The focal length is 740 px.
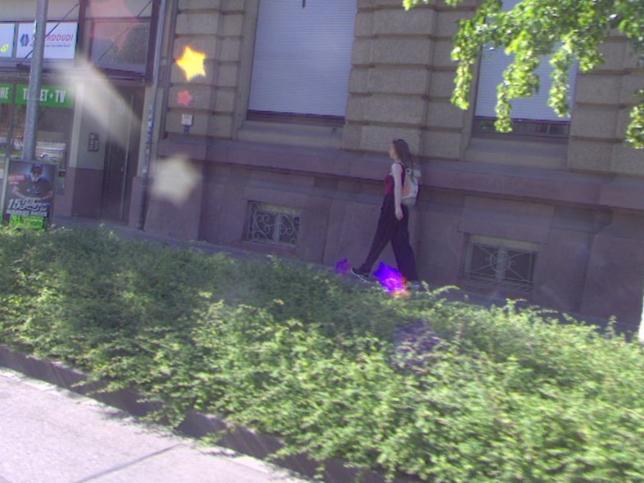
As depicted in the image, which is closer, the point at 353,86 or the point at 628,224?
the point at 628,224

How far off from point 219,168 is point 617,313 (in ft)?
21.1

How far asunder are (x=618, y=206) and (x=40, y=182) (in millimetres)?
7189

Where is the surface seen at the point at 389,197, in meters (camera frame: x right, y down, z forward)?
(0.88, -0.57, 9.93)

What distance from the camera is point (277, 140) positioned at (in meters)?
12.0

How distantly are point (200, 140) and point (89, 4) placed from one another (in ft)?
12.6

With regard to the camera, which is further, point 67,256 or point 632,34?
point 67,256

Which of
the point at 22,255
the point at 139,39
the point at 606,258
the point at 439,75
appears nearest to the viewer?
the point at 22,255

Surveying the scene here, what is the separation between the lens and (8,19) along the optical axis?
48.5 ft

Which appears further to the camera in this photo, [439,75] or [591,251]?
[439,75]

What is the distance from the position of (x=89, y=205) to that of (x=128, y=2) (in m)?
3.88

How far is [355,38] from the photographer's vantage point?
1132 cm

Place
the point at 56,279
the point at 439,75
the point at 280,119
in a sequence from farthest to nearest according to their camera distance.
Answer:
1. the point at 280,119
2. the point at 439,75
3. the point at 56,279

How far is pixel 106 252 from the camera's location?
24.2 feet

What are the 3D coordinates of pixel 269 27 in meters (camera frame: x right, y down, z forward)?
(-0.89, -3.47, 12.24)

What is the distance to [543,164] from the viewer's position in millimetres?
10069

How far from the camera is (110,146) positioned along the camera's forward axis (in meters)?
14.5

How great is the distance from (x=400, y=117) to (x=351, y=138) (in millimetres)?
897

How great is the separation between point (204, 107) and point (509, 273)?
5.52 metres

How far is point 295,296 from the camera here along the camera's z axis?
5.91 m

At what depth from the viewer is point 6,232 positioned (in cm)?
790

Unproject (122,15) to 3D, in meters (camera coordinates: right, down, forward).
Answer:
(-3.72, -4.04, 13.31)

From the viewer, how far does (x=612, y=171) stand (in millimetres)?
9488
